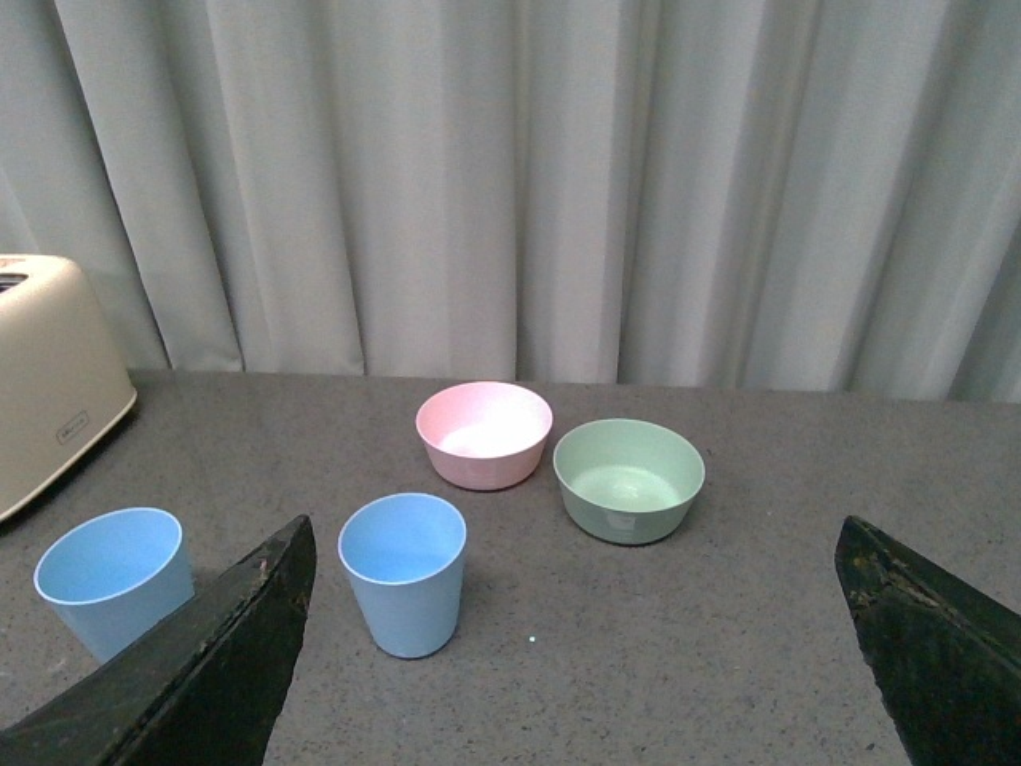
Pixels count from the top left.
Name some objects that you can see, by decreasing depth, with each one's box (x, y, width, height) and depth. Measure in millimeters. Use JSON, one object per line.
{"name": "pink bowl", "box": [416, 381, 136, 109], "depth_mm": 620}
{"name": "gray curtain", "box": [0, 0, 1021, 402], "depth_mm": 616}
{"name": "cream toaster", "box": [0, 255, 137, 265], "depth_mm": 559}
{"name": "green bowl", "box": [554, 418, 151, 126], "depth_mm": 555}
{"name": "blue plastic cup", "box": [338, 493, 129, 166], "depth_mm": 428}
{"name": "blue plastic cup", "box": [34, 507, 159, 155], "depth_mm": 402}

